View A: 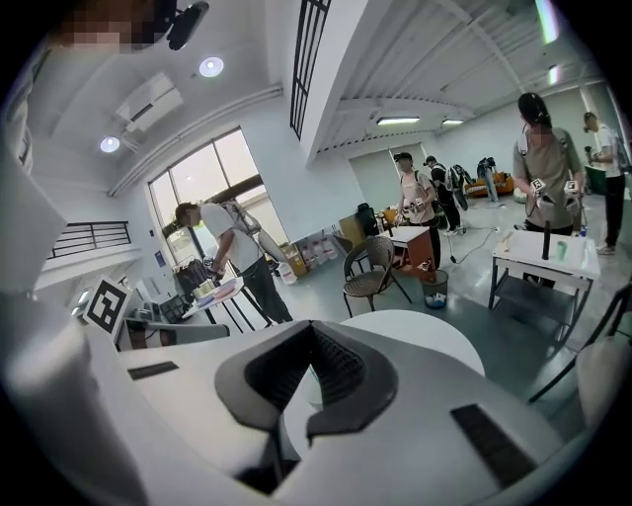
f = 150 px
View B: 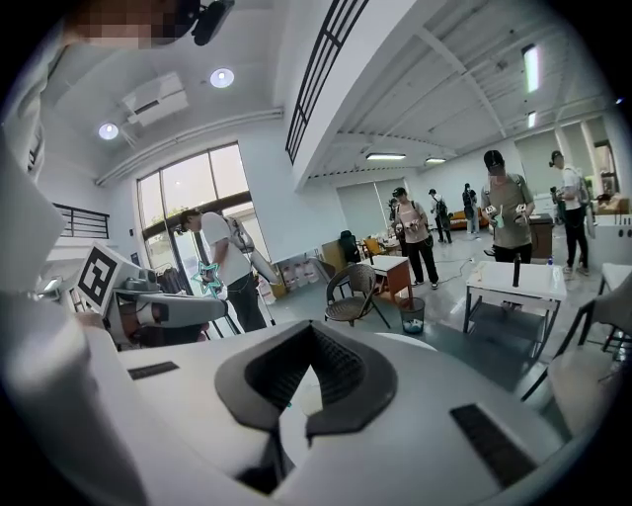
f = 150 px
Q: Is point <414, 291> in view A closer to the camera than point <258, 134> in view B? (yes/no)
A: Yes.
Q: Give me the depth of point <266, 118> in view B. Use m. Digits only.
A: 3.63
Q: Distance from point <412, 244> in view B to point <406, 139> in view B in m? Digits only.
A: 2.59
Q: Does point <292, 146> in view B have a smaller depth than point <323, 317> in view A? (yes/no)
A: No.
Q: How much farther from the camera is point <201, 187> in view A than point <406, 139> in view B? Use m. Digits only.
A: 0.93
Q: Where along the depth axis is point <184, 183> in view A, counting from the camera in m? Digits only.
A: 3.53
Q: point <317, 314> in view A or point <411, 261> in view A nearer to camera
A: point <411, 261> in view A
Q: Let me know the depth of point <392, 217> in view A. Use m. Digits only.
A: 3.60
